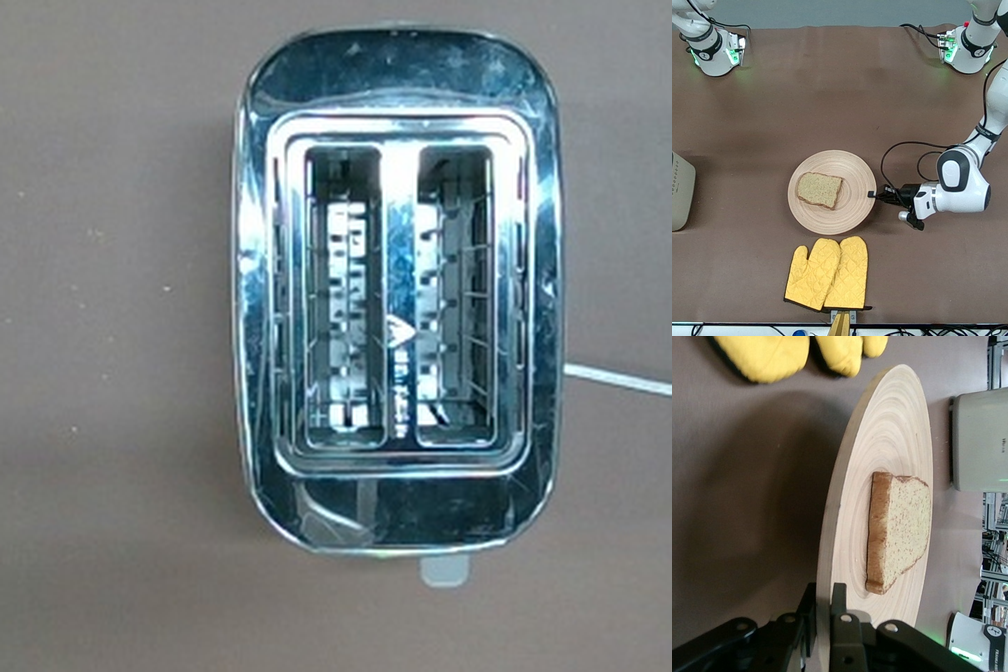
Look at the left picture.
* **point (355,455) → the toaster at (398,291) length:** 8 centimetres
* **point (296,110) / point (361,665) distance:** 38 centimetres
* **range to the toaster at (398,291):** 45 centimetres
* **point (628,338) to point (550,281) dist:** 20 centimetres
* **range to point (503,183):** 45 centimetres
